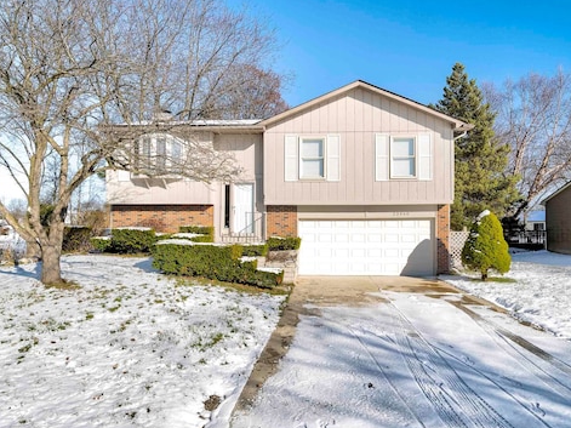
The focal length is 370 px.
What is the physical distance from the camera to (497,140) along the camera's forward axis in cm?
2217

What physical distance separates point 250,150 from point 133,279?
6343 millimetres

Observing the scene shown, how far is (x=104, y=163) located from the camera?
319 inches

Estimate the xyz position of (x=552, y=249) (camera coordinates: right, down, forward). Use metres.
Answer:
(14.63, 1.94, 19.83)

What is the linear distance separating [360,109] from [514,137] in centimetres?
2016

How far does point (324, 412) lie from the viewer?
3113mm

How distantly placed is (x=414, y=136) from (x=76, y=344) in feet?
34.0

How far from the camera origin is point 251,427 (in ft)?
9.54

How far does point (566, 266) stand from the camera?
13276 millimetres

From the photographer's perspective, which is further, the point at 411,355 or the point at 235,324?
the point at 235,324

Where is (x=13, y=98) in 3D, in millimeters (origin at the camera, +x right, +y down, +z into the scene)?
(-4468, -1889, 6435)

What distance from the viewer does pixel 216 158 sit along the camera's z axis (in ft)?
29.2

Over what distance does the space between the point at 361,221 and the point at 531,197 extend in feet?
64.2

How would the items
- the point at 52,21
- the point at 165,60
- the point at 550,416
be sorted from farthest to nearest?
1. the point at 165,60
2. the point at 52,21
3. the point at 550,416

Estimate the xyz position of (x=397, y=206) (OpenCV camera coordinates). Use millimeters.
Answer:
(3579, -220, 11829)

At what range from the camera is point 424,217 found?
11794 mm

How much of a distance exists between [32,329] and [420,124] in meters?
10.9

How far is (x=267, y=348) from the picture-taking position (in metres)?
4.76

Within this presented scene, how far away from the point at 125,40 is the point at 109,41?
0.91 metres

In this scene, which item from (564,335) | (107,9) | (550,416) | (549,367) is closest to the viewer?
(550,416)

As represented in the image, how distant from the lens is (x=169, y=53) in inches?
398

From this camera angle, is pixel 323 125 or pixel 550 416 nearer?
pixel 550 416
